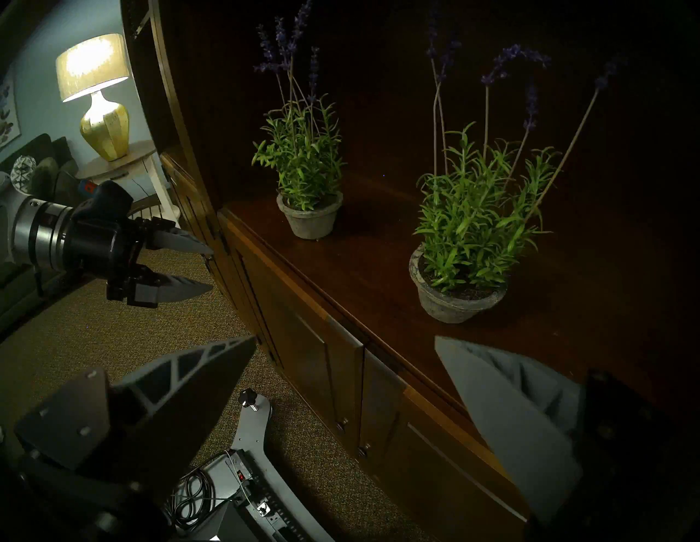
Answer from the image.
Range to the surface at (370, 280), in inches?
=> About 13.8 in
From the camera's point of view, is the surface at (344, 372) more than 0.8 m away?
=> No
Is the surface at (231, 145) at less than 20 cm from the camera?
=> No
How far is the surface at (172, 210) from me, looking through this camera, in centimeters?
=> About 174.6 cm
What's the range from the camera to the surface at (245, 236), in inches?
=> About 17.7 in
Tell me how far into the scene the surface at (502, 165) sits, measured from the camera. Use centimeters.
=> About 17.9 cm
